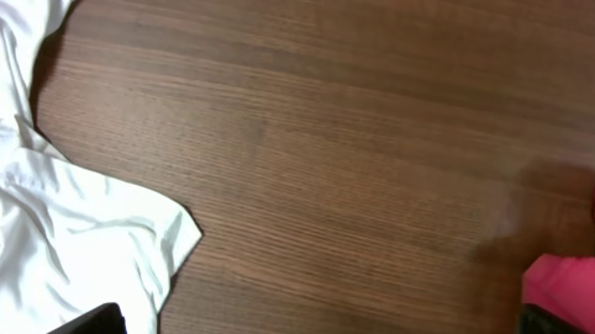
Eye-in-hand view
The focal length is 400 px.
Only counting the approach direction, the white shirt located at (12, 206) is forward of the fingertip plane by 0.120 m.
The white shirt located at (12, 206) is positioned to the gripper's left.
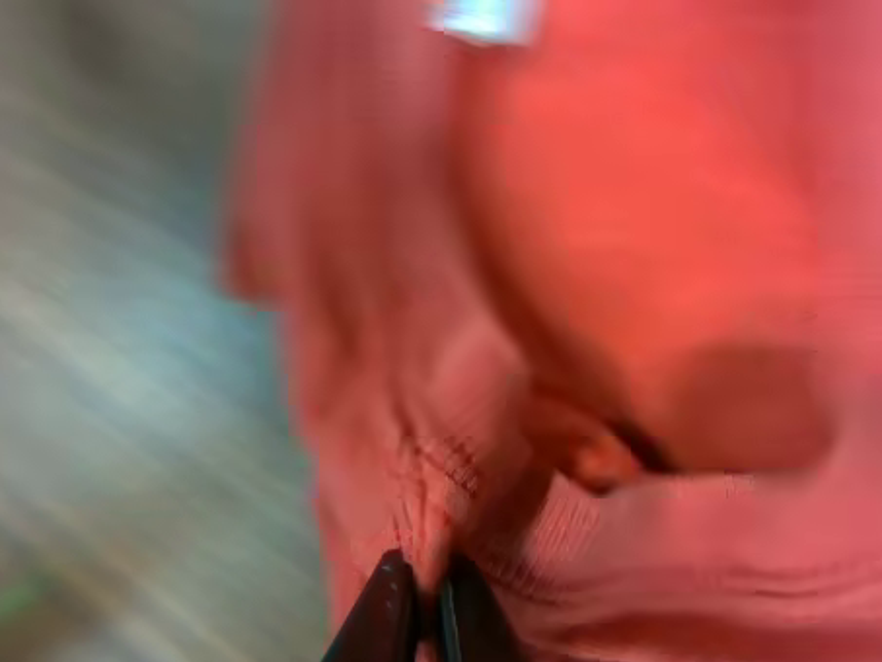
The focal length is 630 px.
Only counting the approach direction, the red fabric located at (699, 254) is forward of the fingertip plane by 0.062 m.
The red fabric located at (699, 254) is positioned to the gripper's right.
